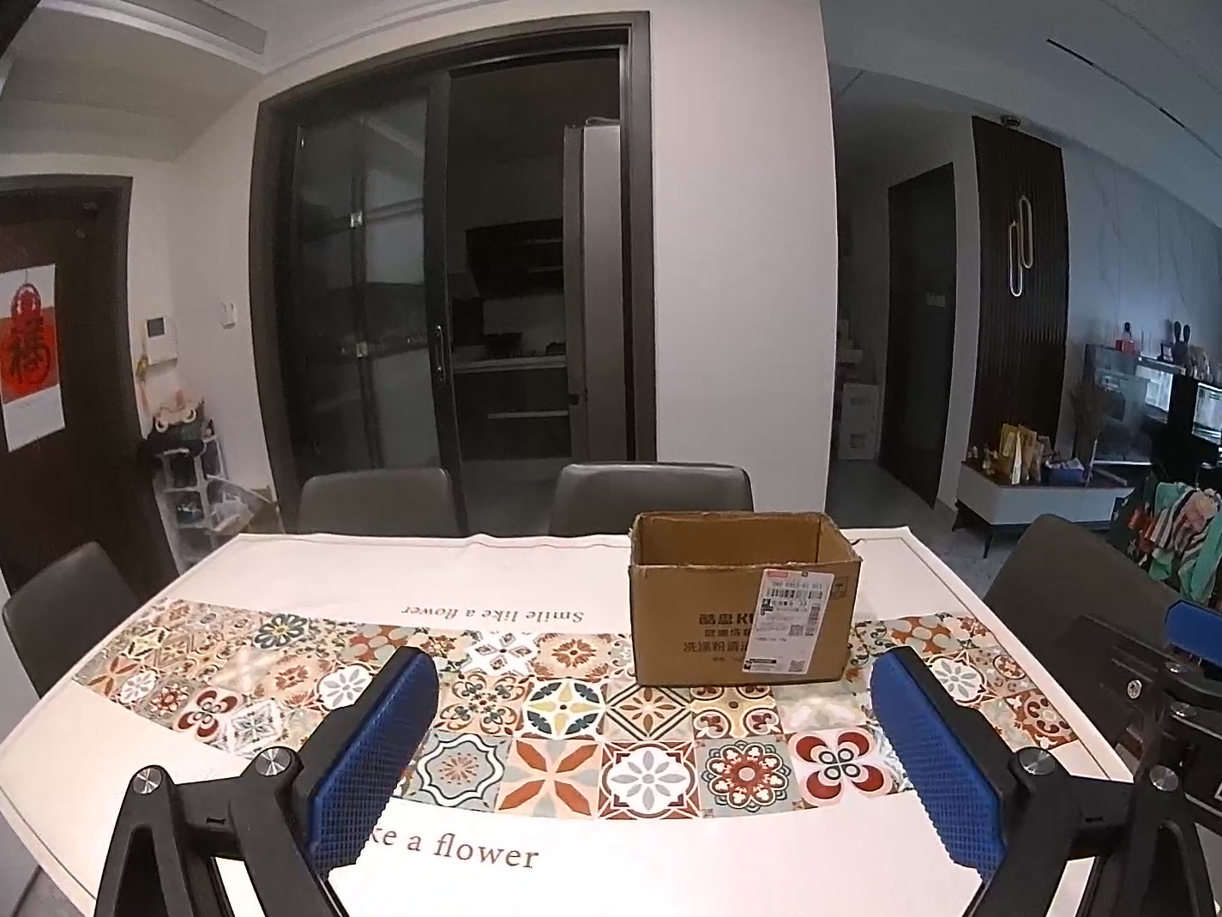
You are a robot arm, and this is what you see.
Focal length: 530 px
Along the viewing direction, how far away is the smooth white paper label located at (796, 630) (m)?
0.518 metres

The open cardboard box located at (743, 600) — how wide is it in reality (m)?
0.230 metres

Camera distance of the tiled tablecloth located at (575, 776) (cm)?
43.2 centimetres

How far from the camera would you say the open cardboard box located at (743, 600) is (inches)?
19.9 inches

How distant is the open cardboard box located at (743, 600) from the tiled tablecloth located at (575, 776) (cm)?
23.3 centimetres

